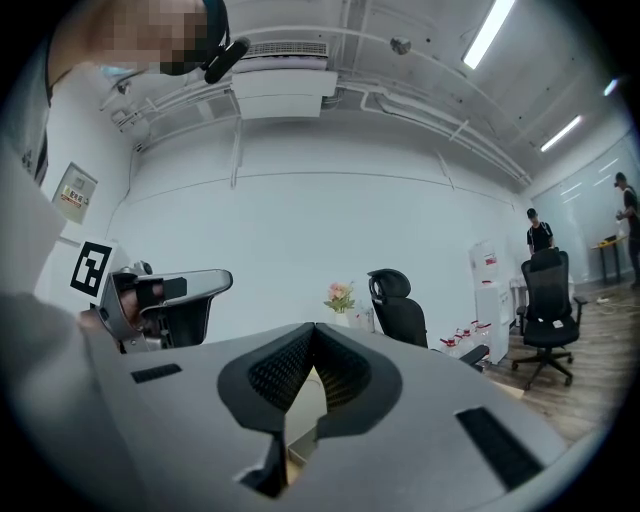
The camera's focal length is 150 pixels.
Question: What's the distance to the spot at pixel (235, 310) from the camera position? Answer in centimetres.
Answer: 98.7

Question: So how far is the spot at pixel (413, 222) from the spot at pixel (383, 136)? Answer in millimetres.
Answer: 1275

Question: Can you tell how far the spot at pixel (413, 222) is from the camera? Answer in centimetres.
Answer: 131.3

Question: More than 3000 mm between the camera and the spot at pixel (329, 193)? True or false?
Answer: false

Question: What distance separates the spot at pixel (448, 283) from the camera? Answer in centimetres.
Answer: 119.0

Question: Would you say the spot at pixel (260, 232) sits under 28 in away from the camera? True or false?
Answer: false

